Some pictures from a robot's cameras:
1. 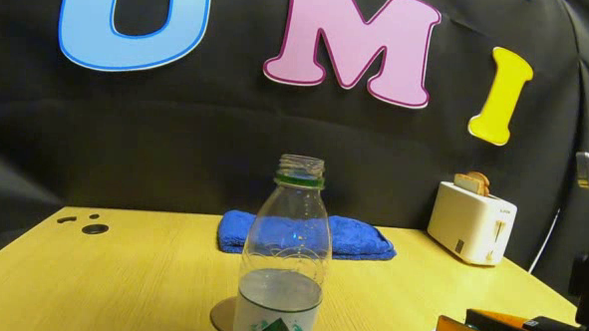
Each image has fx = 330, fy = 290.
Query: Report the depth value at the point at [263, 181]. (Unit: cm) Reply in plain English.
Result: From the lens, the point at [263, 181] is about 66.3 cm away.
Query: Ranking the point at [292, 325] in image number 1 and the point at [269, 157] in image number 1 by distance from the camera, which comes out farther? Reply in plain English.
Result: Ranking the point at [292, 325] in image number 1 and the point at [269, 157] in image number 1 by depth, the farther comes out as the point at [269, 157] in image number 1.
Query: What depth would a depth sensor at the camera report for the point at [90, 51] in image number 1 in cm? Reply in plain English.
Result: The point at [90, 51] in image number 1 appears at a camera distance of 48.3 cm.
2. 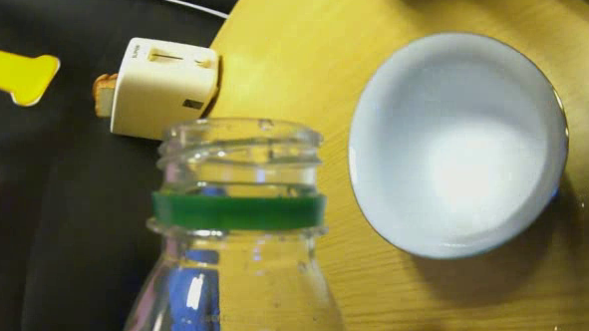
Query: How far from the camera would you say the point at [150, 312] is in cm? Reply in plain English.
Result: The scene depth at the point at [150, 312] is 6.4 cm.
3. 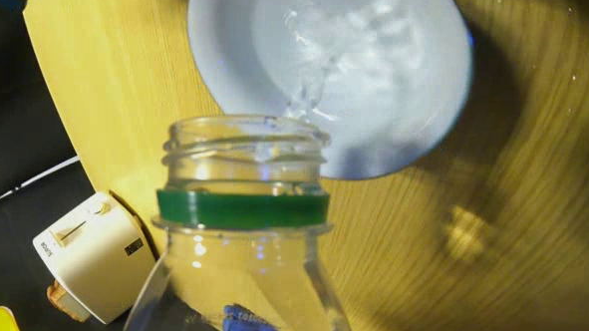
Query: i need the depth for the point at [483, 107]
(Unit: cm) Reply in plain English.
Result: The camera is separated from the point at [483, 107] by 11.2 cm.
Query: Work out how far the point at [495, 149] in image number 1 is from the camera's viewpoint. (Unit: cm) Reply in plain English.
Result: The camera is separated from the point at [495, 149] in image number 1 by 76.5 cm.
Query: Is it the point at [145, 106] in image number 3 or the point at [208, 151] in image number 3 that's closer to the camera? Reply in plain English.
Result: Of the point at [208, 151] in image number 3 and the point at [145, 106] in image number 3, the one nearer the lens is the point at [208, 151] in image number 3.
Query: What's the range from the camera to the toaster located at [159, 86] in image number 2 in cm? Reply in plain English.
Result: Looking through the camera, the toaster located at [159, 86] in image number 2 is about 45.3 cm away.
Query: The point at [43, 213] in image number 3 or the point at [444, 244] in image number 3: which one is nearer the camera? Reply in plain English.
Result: When the point at [43, 213] in image number 3 and the point at [444, 244] in image number 3 are compared by distance to the camera, the closer is the point at [444, 244] in image number 3.
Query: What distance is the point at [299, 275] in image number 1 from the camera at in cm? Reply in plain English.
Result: Measured from the camera, the point at [299, 275] in image number 1 is 19.1 cm away.
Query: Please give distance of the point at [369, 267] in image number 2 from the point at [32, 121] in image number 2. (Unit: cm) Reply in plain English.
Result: Straight-line distance, the point at [369, 267] in image number 2 to the point at [32, 121] in image number 2: 59.4 cm.
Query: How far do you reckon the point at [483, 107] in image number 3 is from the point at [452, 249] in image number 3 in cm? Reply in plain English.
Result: The 3D distance between the point at [483, 107] in image number 3 and the point at [452, 249] in image number 3 comes to 8.5 cm.
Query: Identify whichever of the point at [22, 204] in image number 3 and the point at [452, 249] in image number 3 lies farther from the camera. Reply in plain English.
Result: Given the point at [22, 204] in image number 3 and the point at [452, 249] in image number 3, the farther one from the lens is the point at [22, 204] in image number 3.
